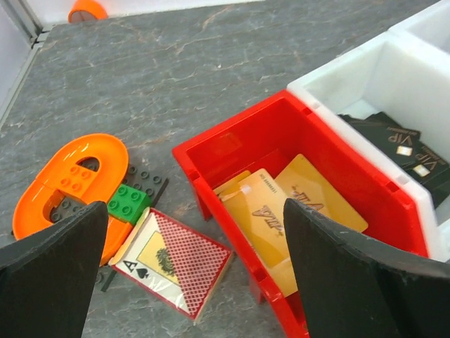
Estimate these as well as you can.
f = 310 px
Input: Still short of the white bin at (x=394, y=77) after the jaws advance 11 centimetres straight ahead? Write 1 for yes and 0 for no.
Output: 1
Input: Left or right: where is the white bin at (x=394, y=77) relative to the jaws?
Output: Right
